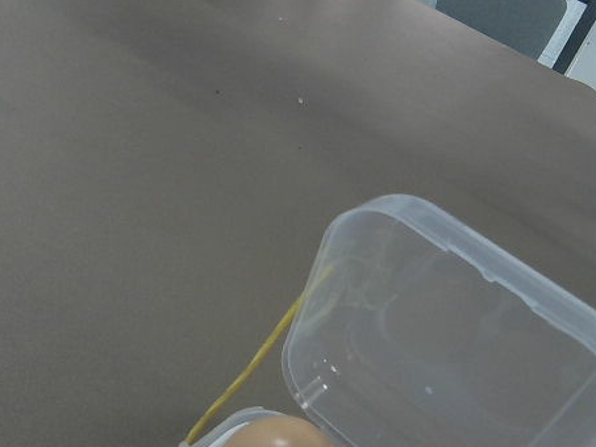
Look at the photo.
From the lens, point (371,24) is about 926 mm away.
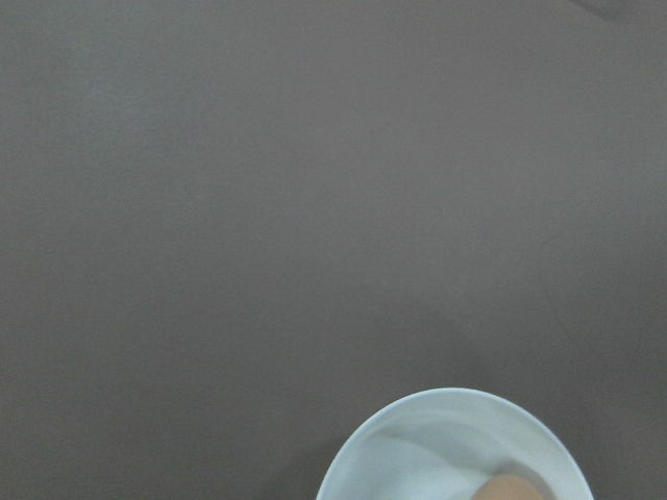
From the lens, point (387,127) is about 295 mm away.
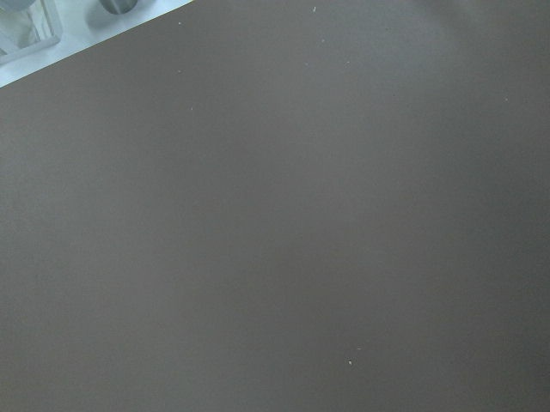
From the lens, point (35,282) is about 426 mm away.
